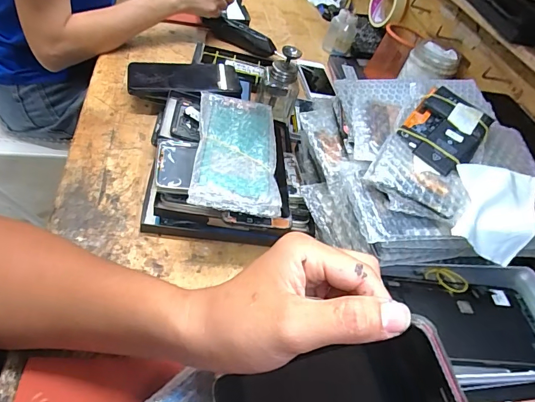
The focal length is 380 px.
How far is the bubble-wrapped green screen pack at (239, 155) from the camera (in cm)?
42.7
